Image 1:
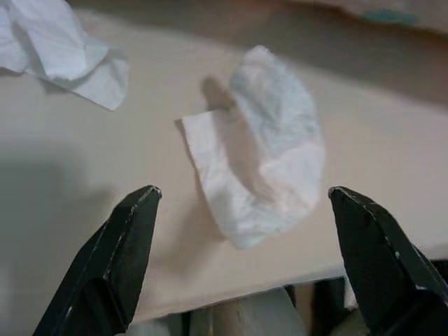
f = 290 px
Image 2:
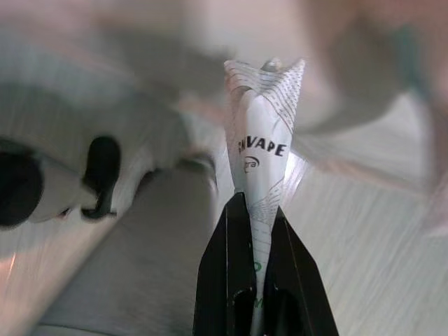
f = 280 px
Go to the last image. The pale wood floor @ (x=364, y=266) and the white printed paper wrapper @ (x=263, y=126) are 73.7 cm apart.
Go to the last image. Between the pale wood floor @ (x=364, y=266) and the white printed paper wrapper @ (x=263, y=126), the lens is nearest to the white printed paper wrapper.
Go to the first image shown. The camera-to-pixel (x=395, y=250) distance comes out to 7.1 cm.
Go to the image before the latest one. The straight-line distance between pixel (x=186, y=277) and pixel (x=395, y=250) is 16.3 cm.
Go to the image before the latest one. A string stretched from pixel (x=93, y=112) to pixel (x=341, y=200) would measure 19.5 cm.
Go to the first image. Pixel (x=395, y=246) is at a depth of 7.2 cm.
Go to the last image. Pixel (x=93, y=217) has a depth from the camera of 62.3 cm.
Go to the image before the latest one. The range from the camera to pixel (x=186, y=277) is 20.6 cm.
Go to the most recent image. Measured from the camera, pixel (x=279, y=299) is 6.8 cm away.
